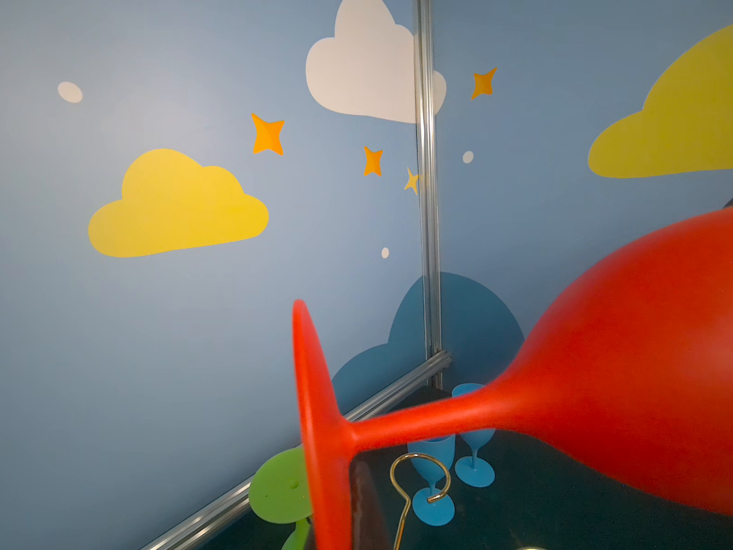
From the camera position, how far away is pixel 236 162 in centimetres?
49.7

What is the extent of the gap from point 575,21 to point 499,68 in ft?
0.41

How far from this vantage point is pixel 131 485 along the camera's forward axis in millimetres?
409

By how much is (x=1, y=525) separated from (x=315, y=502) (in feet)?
1.81

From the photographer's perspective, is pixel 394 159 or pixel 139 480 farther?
pixel 394 159

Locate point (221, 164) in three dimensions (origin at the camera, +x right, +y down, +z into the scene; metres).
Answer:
(-0.229, -0.158, 0.481)

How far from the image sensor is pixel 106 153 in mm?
379

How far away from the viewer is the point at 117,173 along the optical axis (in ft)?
1.27

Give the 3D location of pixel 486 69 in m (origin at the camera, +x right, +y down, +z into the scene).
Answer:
(0.246, -0.394, 0.711)

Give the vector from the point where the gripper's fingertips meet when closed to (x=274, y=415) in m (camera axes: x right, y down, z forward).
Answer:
(-0.177, 0.203, 0.493)

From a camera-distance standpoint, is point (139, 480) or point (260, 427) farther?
point (260, 427)

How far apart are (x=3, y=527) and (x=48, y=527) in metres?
0.05

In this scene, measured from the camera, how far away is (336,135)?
63.7cm

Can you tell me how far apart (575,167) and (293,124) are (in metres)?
0.53

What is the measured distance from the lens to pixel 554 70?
635mm

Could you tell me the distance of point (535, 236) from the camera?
0.71 metres

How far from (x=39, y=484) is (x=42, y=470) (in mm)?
18

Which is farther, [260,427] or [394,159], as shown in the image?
[394,159]

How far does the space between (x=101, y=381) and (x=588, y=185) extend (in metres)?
0.86

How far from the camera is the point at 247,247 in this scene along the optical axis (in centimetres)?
51.9

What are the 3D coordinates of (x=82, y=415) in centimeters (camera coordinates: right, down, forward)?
(-37.9, 17.3, 36.7)

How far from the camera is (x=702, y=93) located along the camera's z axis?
20.68 inches

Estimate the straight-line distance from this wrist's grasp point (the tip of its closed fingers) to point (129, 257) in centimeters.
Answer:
45.1

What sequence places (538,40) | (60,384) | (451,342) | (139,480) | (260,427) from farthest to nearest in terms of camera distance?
(451,342) → (538,40) → (260,427) → (139,480) → (60,384)

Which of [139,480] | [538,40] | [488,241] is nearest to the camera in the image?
[139,480]

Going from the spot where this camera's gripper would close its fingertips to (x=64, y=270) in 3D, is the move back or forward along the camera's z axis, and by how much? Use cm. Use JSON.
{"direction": "forward", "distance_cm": 26.4}

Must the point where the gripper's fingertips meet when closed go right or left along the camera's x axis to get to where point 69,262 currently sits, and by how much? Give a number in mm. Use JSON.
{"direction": "left", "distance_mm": 358}
